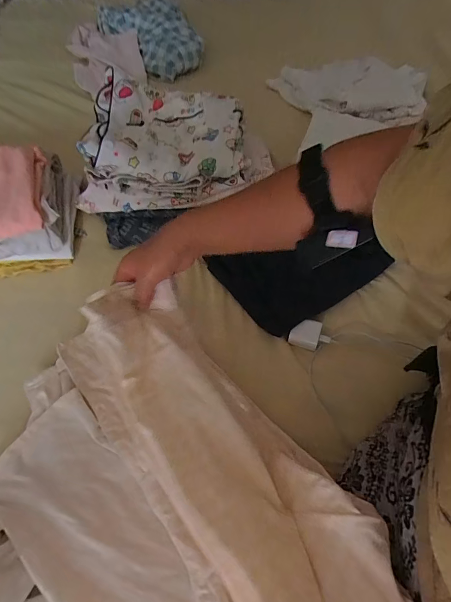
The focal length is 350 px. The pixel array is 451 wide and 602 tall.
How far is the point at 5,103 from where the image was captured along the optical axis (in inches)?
35.72

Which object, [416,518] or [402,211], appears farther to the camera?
[416,518]

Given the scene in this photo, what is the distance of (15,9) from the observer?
3.958 feet

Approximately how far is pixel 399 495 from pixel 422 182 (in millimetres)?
256

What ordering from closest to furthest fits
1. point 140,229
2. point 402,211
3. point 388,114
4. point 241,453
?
point 402,211, point 241,453, point 140,229, point 388,114

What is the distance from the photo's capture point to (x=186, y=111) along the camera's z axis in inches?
25.57

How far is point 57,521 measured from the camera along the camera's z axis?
376 mm

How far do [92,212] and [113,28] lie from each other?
0.751 m

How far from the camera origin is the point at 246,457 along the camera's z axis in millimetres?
350

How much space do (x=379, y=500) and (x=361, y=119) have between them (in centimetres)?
70.6

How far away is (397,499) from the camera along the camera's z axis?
12.02 inches

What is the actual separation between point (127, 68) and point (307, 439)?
101.8cm

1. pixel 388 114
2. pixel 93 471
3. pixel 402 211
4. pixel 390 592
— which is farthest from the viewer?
pixel 388 114

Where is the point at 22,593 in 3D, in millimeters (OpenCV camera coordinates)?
(-195, 281, 335)

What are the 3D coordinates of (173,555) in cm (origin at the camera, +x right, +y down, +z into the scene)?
(-5.5, 26.8, 36.8)

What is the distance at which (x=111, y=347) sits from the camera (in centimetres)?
39.1

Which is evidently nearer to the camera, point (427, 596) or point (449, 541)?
point (449, 541)

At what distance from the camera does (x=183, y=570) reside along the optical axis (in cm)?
35.8

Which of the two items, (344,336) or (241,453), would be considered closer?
(241,453)

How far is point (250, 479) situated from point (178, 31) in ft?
3.708

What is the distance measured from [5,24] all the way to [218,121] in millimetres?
1079

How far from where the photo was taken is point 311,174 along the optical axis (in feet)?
1.058

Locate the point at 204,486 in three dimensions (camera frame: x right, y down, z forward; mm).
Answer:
(-19, 169, 318)
